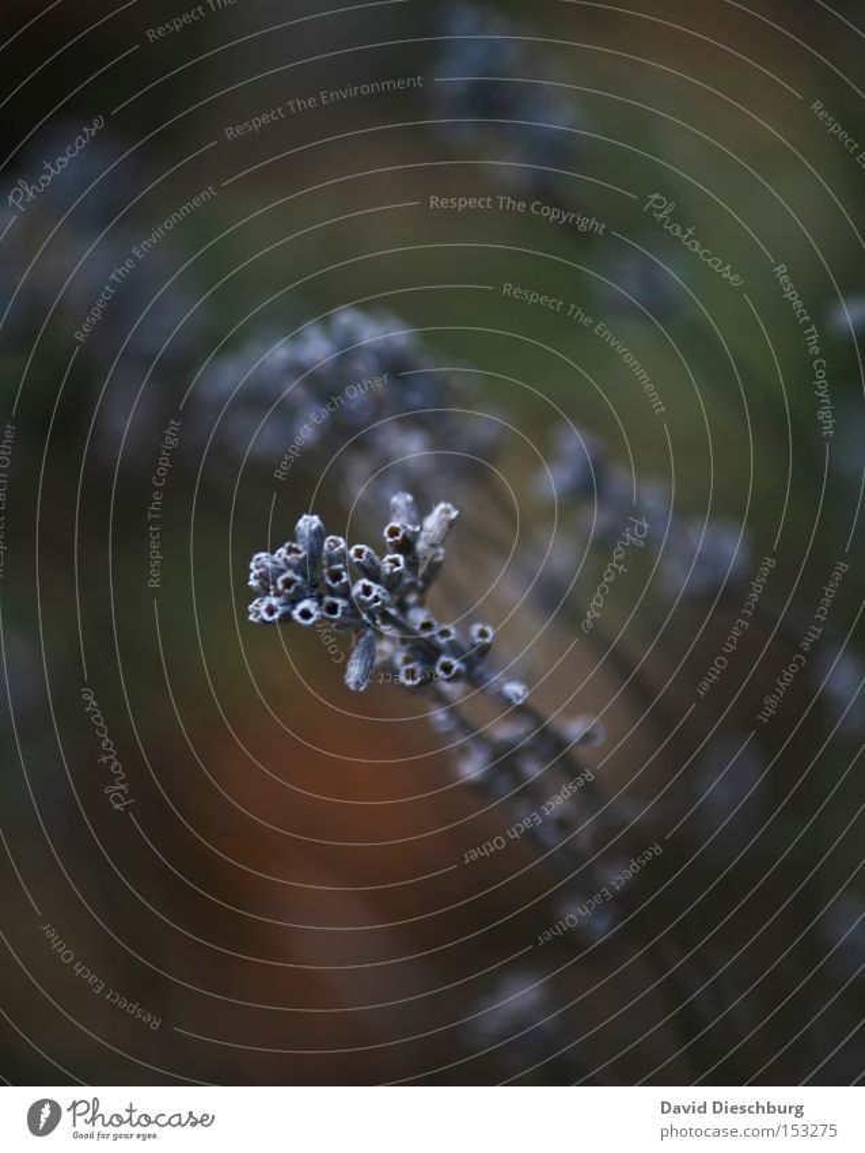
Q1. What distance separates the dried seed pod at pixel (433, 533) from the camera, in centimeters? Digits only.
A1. 11.6

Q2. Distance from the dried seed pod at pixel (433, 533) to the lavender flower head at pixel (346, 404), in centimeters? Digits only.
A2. 2.8

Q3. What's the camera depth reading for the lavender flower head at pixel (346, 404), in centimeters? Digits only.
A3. 13.9

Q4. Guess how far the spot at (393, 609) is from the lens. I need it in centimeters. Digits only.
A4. 11.3

